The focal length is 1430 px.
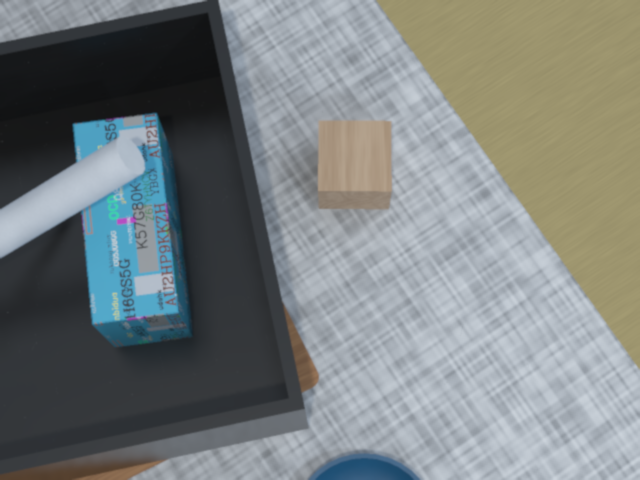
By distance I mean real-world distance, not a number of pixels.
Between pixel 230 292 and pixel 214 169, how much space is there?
87 mm

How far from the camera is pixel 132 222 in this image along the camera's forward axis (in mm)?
875

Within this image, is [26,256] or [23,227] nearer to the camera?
[23,227]

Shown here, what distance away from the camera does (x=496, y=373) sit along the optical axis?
94.9 centimetres

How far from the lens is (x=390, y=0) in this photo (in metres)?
1.753

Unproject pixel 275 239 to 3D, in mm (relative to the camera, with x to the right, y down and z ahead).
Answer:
(-30, 0, 971)

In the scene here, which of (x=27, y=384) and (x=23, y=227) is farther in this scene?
(x=27, y=384)

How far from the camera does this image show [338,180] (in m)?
0.930

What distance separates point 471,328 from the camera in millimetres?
956

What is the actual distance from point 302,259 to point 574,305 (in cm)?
18.6

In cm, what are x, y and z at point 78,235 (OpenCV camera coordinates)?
(-16.4, -0.3, 97.0)

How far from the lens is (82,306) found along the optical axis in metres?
0.959

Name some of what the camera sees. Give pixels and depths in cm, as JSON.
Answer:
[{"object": "block", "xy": [354, 164], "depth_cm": 93.3}]

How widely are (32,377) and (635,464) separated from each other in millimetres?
402

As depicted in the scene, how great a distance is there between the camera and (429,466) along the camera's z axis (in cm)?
93.6

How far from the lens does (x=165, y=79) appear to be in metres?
0.977

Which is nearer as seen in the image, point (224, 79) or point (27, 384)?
point (224, 79)

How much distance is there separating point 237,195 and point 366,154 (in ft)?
0.326
